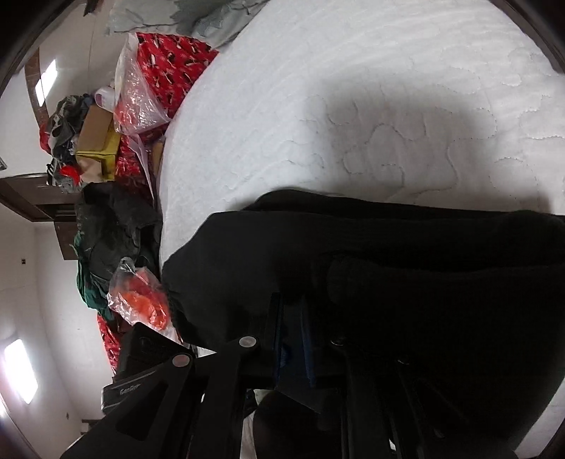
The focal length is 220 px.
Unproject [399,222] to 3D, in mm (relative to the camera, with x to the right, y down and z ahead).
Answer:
(43, -8, 76)

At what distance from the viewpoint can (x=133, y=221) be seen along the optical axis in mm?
478

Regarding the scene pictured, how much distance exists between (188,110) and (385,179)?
0.461 metres

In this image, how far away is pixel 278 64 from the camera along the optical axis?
139mm

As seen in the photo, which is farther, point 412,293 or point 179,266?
point 179,266

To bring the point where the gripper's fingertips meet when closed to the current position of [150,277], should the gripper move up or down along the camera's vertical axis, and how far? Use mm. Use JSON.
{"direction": "down", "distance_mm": 58}

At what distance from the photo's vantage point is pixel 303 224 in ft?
0.350

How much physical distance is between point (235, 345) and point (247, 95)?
0.682 ft

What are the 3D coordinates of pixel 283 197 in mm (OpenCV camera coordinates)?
(-3, -27, 127)

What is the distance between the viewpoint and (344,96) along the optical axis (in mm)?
100

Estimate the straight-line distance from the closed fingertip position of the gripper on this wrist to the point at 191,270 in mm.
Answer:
121

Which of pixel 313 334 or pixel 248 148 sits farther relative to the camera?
pixel 248 148

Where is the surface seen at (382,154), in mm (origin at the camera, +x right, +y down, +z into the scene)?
(45, -42, 91)

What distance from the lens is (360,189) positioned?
102 mm

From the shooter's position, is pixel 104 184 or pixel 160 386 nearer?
pixel 160 386

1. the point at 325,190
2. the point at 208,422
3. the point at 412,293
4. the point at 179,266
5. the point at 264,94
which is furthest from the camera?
the point at 179,266

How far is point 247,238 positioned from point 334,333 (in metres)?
0.080

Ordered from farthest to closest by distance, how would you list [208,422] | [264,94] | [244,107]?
[244,107]
[264,94]
[208,422]

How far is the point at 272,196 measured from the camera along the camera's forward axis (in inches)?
5.22

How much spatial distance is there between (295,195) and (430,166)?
0.244 feet

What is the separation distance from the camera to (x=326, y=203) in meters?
0.107

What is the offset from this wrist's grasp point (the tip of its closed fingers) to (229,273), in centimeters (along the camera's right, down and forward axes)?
(-4.5, -1.3, 2.9)

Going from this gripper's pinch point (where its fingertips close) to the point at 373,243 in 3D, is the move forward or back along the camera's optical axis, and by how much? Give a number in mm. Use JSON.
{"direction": "back", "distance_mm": 44}

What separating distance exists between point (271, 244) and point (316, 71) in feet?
0.388

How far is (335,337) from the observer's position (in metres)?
0.080

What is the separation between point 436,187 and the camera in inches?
2.92

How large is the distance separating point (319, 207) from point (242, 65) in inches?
8.66
